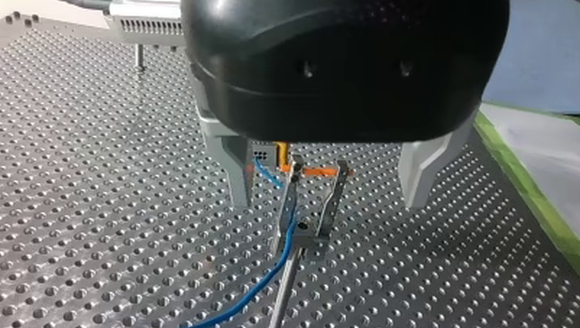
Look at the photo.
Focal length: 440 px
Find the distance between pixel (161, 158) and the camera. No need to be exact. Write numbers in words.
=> four hundred ninety-six millimetres
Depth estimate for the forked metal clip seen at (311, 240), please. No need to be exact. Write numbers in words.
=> two hundred forty-three millimetres
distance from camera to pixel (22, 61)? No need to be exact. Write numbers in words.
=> six hundred thirty-one millimetres
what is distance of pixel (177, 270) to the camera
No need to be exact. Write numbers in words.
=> three hundred sixty-two millimetres
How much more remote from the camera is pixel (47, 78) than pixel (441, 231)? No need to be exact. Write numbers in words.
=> one hundred twenty-two millimetres
